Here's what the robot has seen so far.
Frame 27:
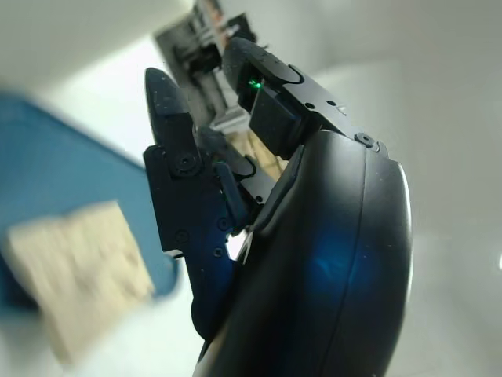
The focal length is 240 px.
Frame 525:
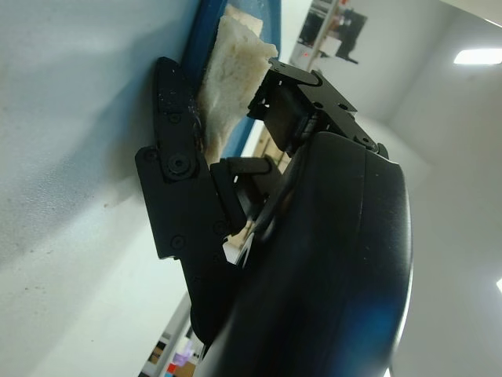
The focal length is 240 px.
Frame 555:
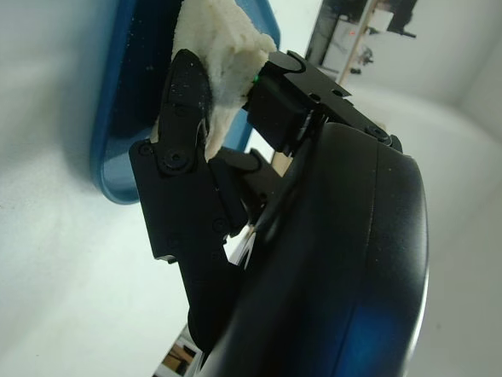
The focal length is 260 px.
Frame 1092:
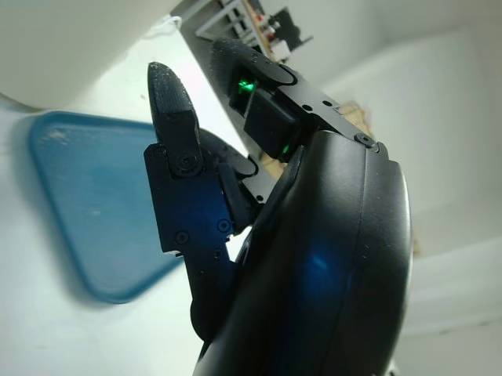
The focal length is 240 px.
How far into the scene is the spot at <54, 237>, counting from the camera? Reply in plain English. Around 17.3 centimeters.
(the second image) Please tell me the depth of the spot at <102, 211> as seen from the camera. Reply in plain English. Maybe 11.5 centimeters.
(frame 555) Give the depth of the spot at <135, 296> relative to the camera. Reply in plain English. 26.5 centimeters, roughly.
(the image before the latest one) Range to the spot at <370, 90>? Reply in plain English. I'd say 354.3 centimeters.
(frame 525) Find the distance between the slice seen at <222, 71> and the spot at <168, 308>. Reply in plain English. 45.0 centimeters or so.
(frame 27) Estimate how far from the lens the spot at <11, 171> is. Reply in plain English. It's 16.8 centimeters away.
